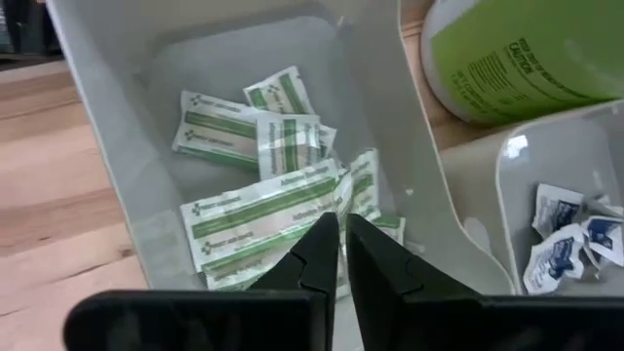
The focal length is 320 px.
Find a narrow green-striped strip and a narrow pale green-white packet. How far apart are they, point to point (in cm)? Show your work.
Narrow green-striped strip: at (239, 215), depth ≈ 16.0 cm
Narrow pale green-white packet: at (289, 144), depth ≈ 17.0 cm
Difference across the image ≈ 4.4 cm
Depth difference = 17.0 - 16.0 = 1.0 cm
Straight-line distance = √(difference across the image² + depth difference²) = √(4.4² + 1.0²) = 4.5 cm
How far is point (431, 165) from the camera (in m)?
0.162
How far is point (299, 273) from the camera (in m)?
0.065
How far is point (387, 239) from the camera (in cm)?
8.4
